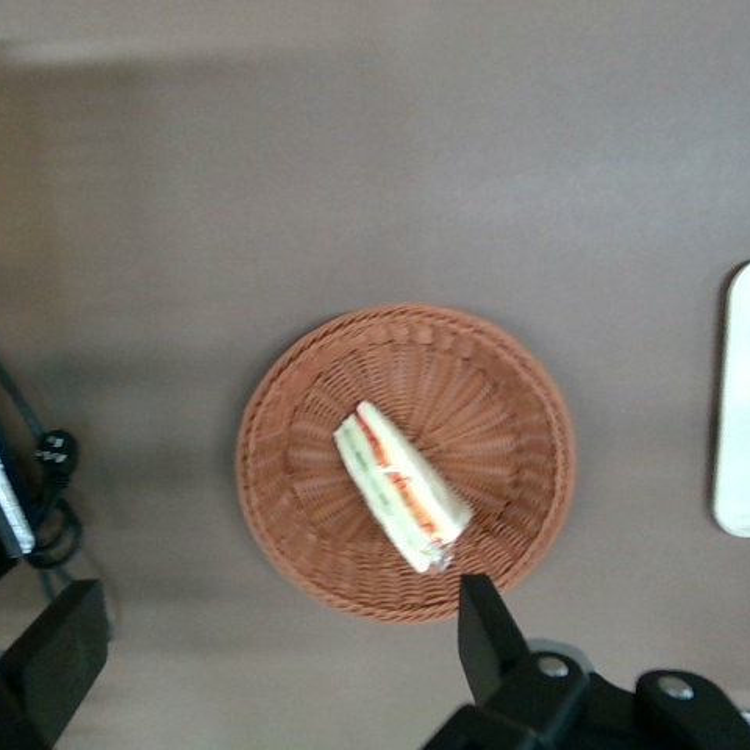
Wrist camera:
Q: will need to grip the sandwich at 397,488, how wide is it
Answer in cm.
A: 6.1cm
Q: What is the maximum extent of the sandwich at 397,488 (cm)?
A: 14.3cm
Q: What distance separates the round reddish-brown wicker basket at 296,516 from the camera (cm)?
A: 57.7cm
